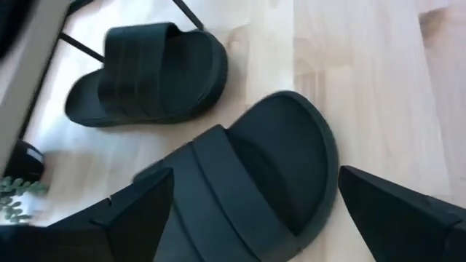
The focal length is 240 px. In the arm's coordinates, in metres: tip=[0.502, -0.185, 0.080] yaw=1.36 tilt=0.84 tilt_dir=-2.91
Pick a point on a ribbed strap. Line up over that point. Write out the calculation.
Ribbed strap: at (267, 236)
Going straight down, the gripper lands at: (291, 194)
Error right in the picture ≈ -0.014 m
Error up in the picture ≈ -0.027 m
Picture right, in the arm's axes = (cos(yaw), sin(yaw)) = (cos(1.36), sin(1.36)) = (0.209, 0.978)
Picture up, in the arm's axes = (-sin(yaw), cos(yaw)) = (-0.978, 0.209)
Move = error right · picture right + error up · picture up = -0.014 · (0.209, 0.978) + (-0.027) · (-0.978, 0.209) = (0.023, -0.019) m
Target = tip + move = (0.502, -0.185) + (0.023, -0.019) = (0.525, -0.204) m
Length of the move = √(0.023² + (-0.019)²) = 0.030 m
Lined up before the move (within 0.02 m)? 0.030 ≥ 0.02, so no
